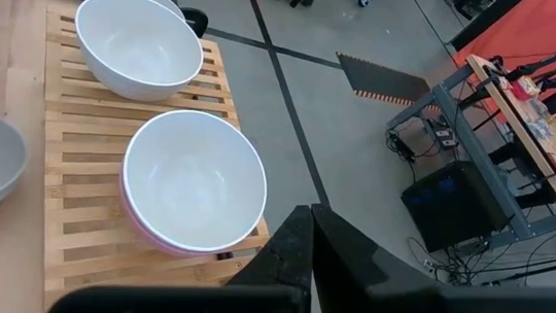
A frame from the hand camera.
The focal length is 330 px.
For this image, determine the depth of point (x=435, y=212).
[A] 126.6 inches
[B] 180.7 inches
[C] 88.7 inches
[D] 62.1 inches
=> [C] 88.7 inches
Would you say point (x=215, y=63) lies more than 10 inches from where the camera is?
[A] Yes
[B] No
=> [A] Yes
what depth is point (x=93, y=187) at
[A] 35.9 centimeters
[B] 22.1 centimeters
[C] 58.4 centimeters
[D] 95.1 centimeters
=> [A] 35.9 centimeters
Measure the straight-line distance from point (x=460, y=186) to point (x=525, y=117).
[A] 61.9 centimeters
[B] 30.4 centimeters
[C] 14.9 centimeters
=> [A] 61.9 centimeters
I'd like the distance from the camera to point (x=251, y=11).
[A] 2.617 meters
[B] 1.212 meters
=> [A] 2.617 meters
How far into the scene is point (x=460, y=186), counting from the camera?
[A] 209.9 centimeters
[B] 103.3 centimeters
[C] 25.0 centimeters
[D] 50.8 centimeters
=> [A] 209.9 centimeters
